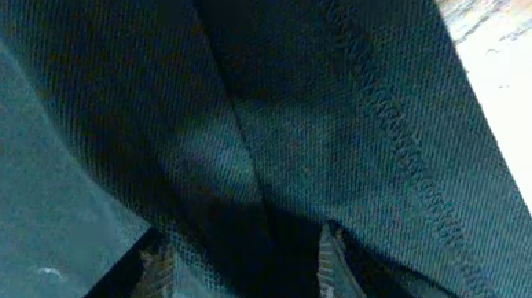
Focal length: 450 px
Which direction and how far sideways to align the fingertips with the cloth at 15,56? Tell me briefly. Just about 5.1 cm to the left.
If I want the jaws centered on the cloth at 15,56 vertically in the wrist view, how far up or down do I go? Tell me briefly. That's 3.8 cm up, gripper frame.
